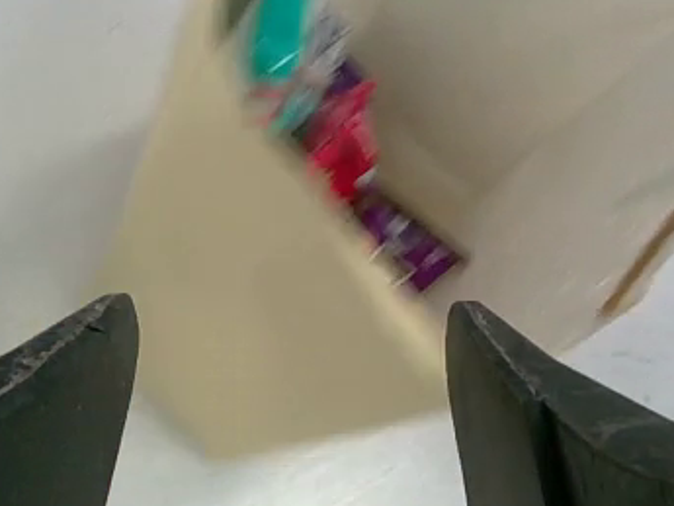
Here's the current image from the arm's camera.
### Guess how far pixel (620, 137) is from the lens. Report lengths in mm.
around 320 millimeters

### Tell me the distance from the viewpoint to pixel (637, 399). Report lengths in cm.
around 54 centimeters

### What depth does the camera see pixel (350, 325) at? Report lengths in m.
around 0.22 meters

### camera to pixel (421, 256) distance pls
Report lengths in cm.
around 45 centimeters

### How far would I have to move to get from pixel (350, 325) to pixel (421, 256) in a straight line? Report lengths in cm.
around 24 centimeters

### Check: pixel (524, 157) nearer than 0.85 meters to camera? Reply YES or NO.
YES

